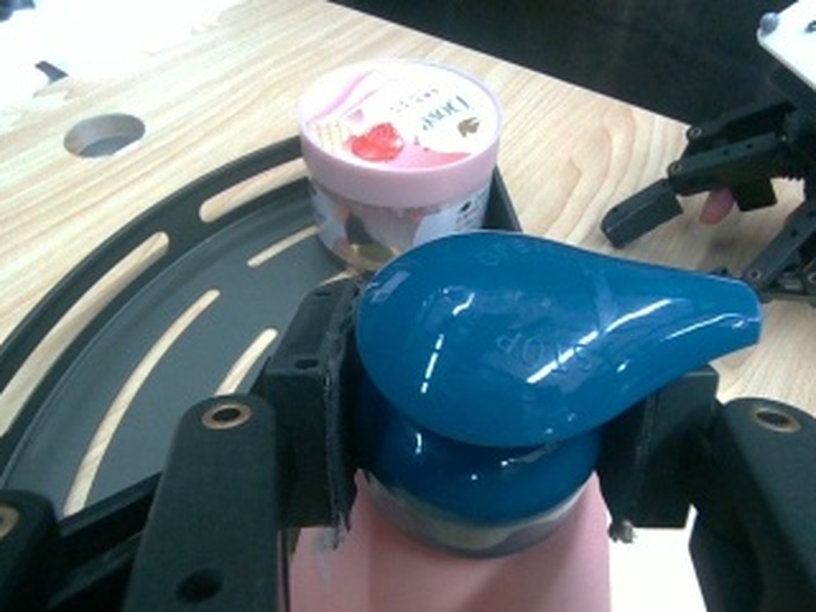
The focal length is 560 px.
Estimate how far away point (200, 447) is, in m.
0.066
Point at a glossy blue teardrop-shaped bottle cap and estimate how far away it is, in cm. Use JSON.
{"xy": [521, 332], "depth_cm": 7.6}
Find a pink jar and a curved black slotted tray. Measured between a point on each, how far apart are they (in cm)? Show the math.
Pink jar: at (399, 118), depth ≈ 25.7 cm
Curved black slotted tray: at (202, 281), depth ≈ 28.1 cm
Offset in the image plane ≈ 12.5 cm
Depth offset = 28.1 - 25.7 = 2.4 cm
Distance = √(offset in the image plane² + depth offset²) = √(12.5² + 2.4²) = 12.7 cm
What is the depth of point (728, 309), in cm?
7.7
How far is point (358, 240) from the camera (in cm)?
26.8
